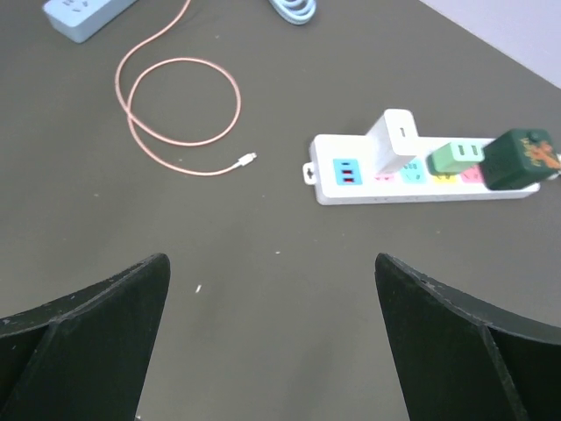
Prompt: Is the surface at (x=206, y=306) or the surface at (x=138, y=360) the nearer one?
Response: surface at (x=138, y=360)

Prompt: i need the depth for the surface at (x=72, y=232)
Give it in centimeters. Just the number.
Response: 33.2

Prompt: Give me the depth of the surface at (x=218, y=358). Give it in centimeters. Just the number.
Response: 32.3

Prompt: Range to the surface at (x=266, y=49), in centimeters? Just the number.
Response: 46.2

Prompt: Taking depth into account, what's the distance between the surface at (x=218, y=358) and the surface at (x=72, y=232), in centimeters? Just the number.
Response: 18.7

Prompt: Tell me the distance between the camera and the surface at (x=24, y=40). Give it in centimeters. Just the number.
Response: 38.9

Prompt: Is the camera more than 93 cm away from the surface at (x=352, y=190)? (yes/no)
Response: No.

